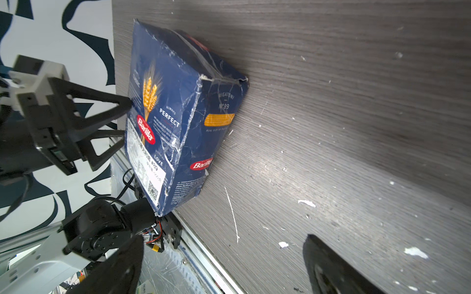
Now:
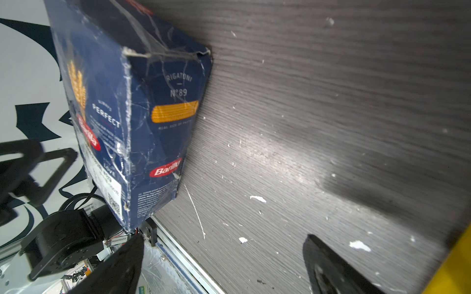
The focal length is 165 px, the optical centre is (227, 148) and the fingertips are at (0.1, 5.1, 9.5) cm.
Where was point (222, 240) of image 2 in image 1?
[258, 245]
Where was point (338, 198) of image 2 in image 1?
[395, 205]
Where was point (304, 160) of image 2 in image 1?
[361, 168]
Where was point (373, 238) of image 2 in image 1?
[430, 245]
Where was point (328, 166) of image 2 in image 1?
[386, 174]
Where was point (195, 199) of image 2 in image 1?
[234, 202]
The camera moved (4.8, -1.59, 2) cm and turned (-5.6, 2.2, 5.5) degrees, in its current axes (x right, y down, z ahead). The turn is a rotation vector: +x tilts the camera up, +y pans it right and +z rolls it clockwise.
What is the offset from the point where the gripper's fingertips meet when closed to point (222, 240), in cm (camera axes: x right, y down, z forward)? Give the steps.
Same point in image 1: (258, 245)
Lens distortion: small
Without the rotation = (258, 245) rotated by (5.6, -2.2, -5.5) degrees = (258, 221)
Shift in x = 258 - 222 = 36 px
Pixels from centre = 258 - 227 = 31 px
Depth = (focal length × move right - pixels from centre × move ahead) / shift = (165 × 4.8 - 31 × 2) / 36 = (792 - 62) / 36 = 730 / 36 = 20.3 cm
Right of the camera ≈ -0.7 cm
Down from the camera ≈ 10.6 cm
Offset = (right, down, depth) - fingertips = (-0.7, 10.6, 20.3) - (0.1, 5.1, 9.5) = (-0.8, 5.5, 10.8) cm
Would closing now pinch that exact spot? no
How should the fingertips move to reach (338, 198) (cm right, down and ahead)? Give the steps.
Same point in image 1: (395, 205)
Lens distortion: small
Without the rotation = (395, 205) rotated by (5.6, -2.2, -5.5) degrees = (383, 171)
Shift in x = 383 - 338 = 45 px
Pixels from centre = 383 - 227 = 156 px
Depth = (focal length × move right - pixels from centre × move ahead) / shift = (165 × 4.8 - 156 × 2) / 45 = (792 - 312) / 45 = 480 / 45 = 10.7 cm
Right of the camera = (x - centre x) × depth / focal length = (338 - 227) × 10.7 / 165 = 7.2 cm
Down from the camera = (y - centre y) × depth / focal length = (198 - 148) × 10.7 / 165 = 3.2 cm
Offset = (right, down, depth) - fingertips = (7.2, 3.2, 10.7) - (0.1, 5.1, 9.5) = (7.1, -1.9, 1.2) cm
Would closing now pinch that exact spot? no
